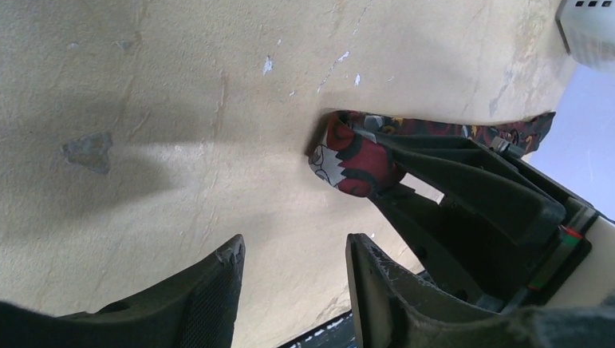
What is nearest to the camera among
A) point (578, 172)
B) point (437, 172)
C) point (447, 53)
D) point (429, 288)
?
point (429, 288)

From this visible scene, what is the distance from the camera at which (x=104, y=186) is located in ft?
0.458

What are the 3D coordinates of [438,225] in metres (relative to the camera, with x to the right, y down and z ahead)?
(0.074, 0.029, 0.190)

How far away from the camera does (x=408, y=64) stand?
0.811 feet

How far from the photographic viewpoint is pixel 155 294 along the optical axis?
3.26 inches

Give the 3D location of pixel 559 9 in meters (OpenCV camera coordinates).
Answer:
(0.316, -0.205, 0.418)

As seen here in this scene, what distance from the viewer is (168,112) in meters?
0.145

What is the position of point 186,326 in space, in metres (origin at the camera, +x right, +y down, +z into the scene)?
(-0.027, 0.033, 0.075)

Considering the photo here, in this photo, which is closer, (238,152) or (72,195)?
(72,195)

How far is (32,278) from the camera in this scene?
5.34 inches

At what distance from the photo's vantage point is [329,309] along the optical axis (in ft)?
1.089

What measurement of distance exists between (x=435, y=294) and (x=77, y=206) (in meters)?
0.133

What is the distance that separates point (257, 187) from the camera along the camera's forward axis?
197 millimetres

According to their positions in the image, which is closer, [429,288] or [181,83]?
[429,288]

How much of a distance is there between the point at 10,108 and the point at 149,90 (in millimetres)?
42

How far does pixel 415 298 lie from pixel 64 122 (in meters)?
0.127

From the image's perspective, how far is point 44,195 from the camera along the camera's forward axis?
4.98 inches

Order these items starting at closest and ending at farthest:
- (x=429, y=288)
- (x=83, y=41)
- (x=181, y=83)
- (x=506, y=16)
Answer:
1. (x=429, y=288)
2. (x=83, y=41)
3. (x=181, y=83)
4. (x=506, y=16)

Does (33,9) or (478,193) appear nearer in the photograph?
(33,9)

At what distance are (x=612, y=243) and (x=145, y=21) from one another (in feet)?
0.737

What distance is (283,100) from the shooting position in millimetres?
184

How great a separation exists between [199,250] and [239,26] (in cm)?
11.5

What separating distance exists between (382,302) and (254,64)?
124 millimetres
